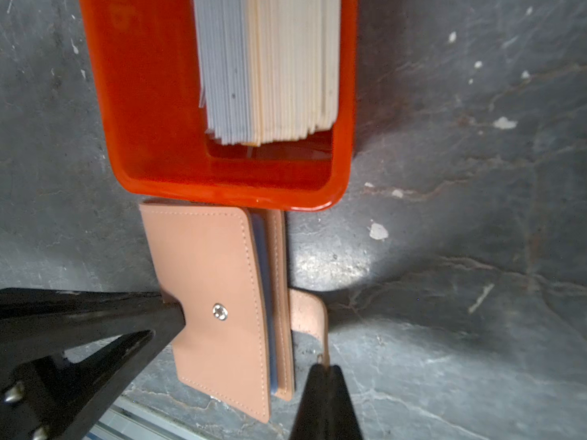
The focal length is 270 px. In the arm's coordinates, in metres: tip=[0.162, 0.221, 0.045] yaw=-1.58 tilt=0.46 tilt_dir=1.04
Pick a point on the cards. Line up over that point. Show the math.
Cards: at (275, 59)
Going straight down, the gripper lands at: (353, 321)
Offset right in the image ≈ -0.010 m
Offset up in the image ≈ 0.094 m
Image right, in the arm's axes = (cos(yaw), sin(yaw)) = (cos(-1.58), sin(-1.58)) = (-0.009, -1.000)
Image up, in the arm's axes = (-sin(yaw), cos(yaw)) = (1.000, -0.009)
Move = offset right × image right + offset up × image up = -0.010 × (-0.009, -1.000) + 0.094 × (1.000, -0.009) = (0.094, 0.009) m
Goal = tip + move = (0.162, 0.221) + (0.094, 0.009) = (0.256, 0.230) m
Length of the move = √(0.094² + 0.009²) = 0.094 m
Lined up to begin with (within 0.02 m)? 0.094 ≥ 0.02, so no
